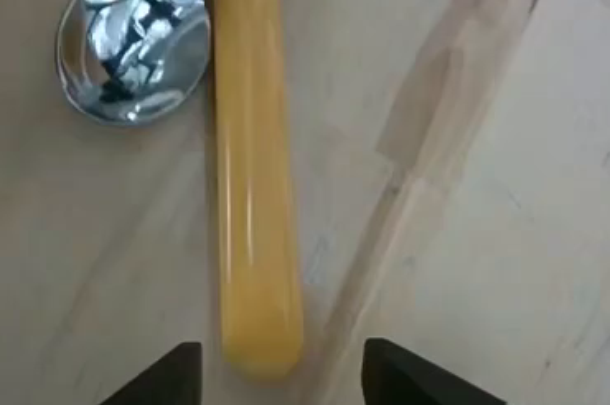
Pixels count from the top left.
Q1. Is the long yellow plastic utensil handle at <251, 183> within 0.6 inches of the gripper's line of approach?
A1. no

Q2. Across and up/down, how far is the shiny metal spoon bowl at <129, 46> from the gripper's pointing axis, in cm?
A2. 3.2 centimeters left, 6.1 centimeters up

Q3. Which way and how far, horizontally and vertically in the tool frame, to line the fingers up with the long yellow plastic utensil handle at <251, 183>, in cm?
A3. 0.7 centimeters left, 3.3 centimeters up

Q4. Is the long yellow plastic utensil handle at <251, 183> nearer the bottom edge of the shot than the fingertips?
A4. no

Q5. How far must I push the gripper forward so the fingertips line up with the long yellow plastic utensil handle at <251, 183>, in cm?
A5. about 1.7 centimeters

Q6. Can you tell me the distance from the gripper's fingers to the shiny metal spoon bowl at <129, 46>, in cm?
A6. about 7.1 centimeters

